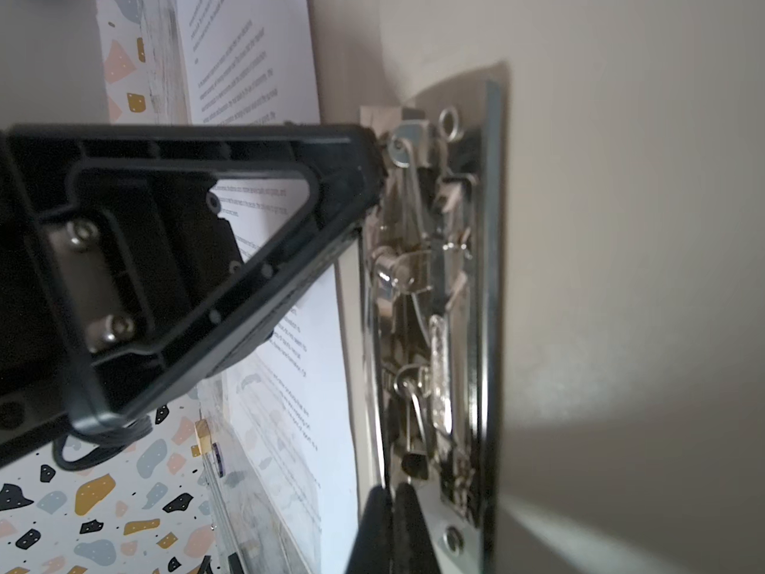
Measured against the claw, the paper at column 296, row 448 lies left.
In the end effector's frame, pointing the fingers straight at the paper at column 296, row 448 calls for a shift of 4.5 cm to the left and 7.1 cm down.
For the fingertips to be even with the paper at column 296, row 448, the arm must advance 8.0 cm.
